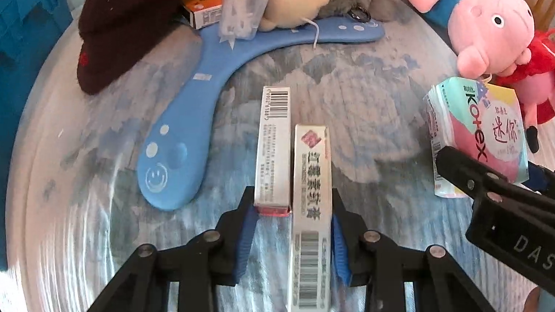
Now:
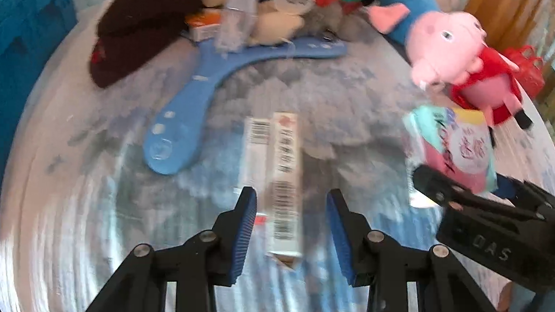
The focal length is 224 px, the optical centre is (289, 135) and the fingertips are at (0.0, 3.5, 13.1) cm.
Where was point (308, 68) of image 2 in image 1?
[338, 56]
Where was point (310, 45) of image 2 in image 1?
[338, 26]
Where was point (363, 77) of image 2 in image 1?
[405, 67]
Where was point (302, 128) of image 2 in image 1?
[338, 139]
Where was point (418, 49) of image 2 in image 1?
[464, 34]
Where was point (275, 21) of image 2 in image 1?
out of view
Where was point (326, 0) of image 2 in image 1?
out of view
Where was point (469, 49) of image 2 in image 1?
[521, 39]
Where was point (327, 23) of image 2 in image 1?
out of view
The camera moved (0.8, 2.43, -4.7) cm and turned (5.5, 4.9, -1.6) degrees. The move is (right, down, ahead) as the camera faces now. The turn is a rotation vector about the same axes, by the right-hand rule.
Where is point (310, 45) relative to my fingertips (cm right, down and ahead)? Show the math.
In image 1: (338, 26)
Lens distortion: too large to triangulate
Depth ≈ 25.2 cm
Right of the camera ≈ 2.5 cm
Down from the camera ≈ -10.9 cm
Offset = (right, down, depth) - fingertips = (2.5, -10.9, 25.2) - (0.0, 3.5, 13.1) = (2.5, -14.4, 12.1) cm
Between the fingers? no
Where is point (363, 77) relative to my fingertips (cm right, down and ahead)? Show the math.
In image 1: (405, 67)
Lens distortion: too large to triangulate
Depth ≈ 24.5 cm
Right of the camera ≈ 8.6 cm
Down from the camera ≈ -6.8 cm
Offset = (right, down, depth) - fingertips = (8.6, -6.8, 24.5) - (0.0, 3.5, 13.1) = (8.6, -10.3, 11.4) cm
Between the fingers? no
